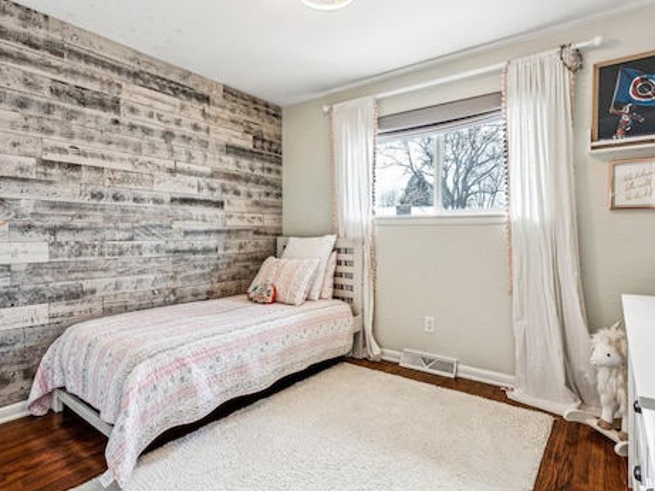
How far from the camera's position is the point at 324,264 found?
3303 millimetres

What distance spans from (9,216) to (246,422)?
1787mm

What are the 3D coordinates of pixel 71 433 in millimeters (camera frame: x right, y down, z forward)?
(-1391, 1025, 2171)

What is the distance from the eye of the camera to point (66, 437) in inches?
83.7

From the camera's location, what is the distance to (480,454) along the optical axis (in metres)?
1.86

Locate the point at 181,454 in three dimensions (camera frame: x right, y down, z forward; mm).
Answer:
(-707, 1016, 1916)

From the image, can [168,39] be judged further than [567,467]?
Yes

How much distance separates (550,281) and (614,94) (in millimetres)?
1151

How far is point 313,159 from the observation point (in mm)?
3735

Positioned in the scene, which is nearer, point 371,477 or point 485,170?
point 371,477

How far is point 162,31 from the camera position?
254cm

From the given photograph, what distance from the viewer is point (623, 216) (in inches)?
86.6

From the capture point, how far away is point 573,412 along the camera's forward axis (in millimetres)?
2166

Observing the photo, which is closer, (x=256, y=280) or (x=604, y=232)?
(x=604, y=232)

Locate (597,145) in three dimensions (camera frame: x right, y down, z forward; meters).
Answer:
(1.55, -0.58, 2.17)

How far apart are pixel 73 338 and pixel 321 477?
157 cm

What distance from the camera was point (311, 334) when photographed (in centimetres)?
276

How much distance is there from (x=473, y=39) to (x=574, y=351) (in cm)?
210

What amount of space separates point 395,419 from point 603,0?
8.64 feet

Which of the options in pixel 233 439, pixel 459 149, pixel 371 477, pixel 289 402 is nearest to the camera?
pixel 371 477

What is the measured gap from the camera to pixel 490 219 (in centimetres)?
268

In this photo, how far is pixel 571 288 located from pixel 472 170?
108 cm

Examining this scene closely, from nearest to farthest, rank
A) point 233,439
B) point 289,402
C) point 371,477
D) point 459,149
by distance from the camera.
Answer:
point 371,477 → point 233,439 → point 289,402 → point 459,149
